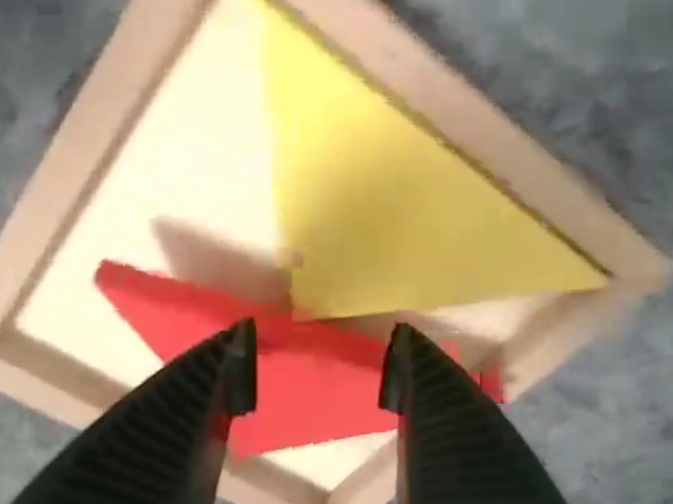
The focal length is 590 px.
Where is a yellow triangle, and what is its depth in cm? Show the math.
Location: (394, 227)
Endpoints: (294, 301), (431, 134)
Apparent size = √((431 - 294)² + (301 - 134)²) = 216 px
Real size ≈ 4.8 cm
Depth = focal length × real size / apparent size = 590 × 4.8 / 216 = 13.1 cm
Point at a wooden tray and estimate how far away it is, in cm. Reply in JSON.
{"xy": [180, 205], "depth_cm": 12.7}
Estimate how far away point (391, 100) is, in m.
0.110
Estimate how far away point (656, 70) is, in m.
0.113
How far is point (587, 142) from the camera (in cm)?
12.0
